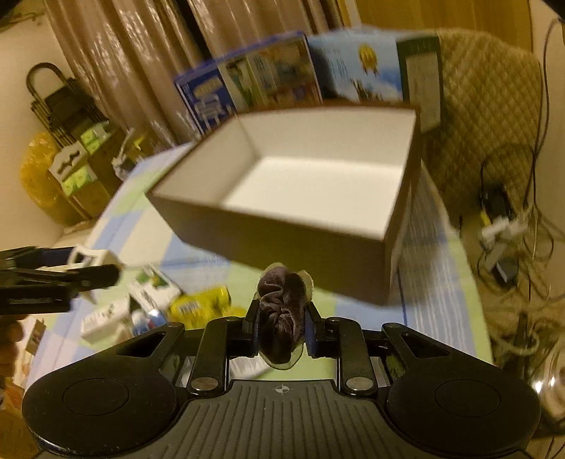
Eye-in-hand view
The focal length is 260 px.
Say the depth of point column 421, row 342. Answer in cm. 7.3 centimetres.
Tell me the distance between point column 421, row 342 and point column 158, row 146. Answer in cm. 144.2 centimetres.
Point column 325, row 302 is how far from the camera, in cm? 29.2 centimetres.
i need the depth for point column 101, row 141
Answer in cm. 124.0 centimetres.
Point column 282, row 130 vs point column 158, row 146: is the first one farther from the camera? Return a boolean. False
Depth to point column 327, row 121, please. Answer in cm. 38.7 centimetres.
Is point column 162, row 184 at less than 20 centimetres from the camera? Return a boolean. False
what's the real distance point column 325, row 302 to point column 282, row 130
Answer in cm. 31.6 centimetres.
